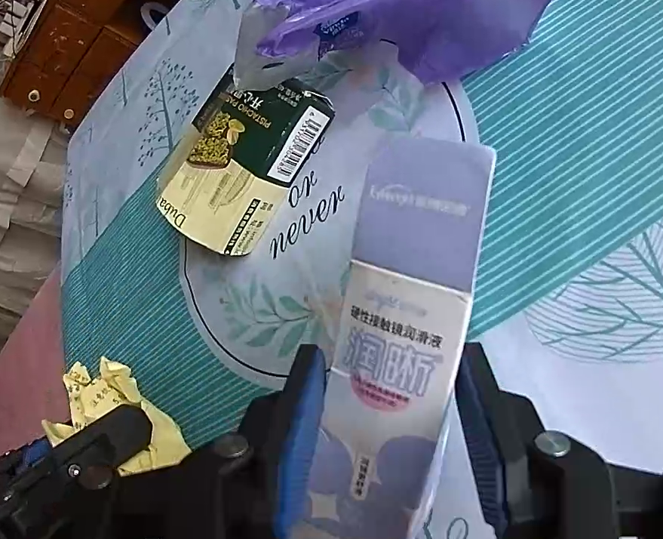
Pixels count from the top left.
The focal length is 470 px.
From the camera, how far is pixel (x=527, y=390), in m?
0.15 meters
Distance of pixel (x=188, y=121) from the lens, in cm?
33 centimeters
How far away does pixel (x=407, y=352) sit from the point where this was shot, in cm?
10 centimeters
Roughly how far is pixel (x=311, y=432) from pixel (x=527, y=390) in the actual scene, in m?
0.09 meters
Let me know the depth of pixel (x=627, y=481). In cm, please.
6 centimeters
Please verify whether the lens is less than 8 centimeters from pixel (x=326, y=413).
no
